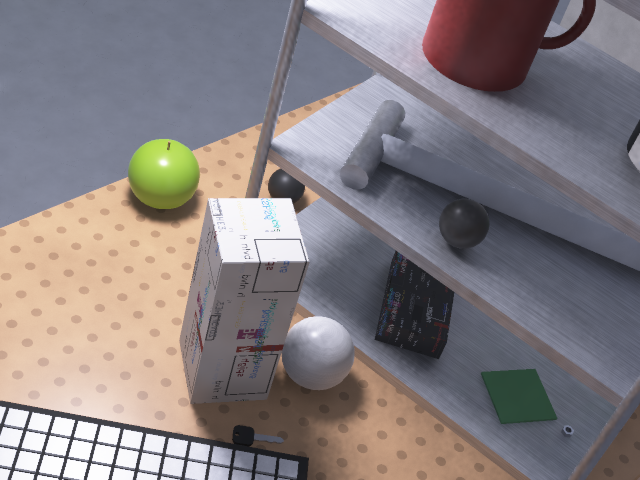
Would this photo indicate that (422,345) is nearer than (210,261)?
No

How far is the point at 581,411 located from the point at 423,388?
15.7 centimetres

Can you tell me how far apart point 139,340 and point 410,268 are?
0.277m

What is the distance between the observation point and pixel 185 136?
2.370m

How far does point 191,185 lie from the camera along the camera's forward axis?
1091 mm

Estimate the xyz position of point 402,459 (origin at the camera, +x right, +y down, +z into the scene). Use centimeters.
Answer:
(7.3, 19.5, 96.6)

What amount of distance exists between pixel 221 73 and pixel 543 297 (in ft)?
5.740

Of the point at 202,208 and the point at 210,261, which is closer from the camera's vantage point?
the point at 210,261

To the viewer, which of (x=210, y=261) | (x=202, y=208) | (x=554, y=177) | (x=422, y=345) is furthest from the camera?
(x=202, y=208)

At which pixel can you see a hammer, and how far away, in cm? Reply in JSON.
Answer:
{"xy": [476, 187], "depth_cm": 96.7}

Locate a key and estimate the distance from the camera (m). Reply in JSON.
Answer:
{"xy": [250, 436], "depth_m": 0.944}

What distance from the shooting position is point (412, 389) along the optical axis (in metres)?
1.008

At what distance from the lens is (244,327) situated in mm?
894

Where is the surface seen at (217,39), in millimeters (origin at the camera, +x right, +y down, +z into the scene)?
(-250, -489, 2648)

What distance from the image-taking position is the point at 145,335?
3.281 feet

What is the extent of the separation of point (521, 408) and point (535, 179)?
0.216m

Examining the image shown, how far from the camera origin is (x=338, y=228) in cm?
113.9

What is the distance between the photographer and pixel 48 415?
0.898 m

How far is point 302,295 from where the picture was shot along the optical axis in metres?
1.061
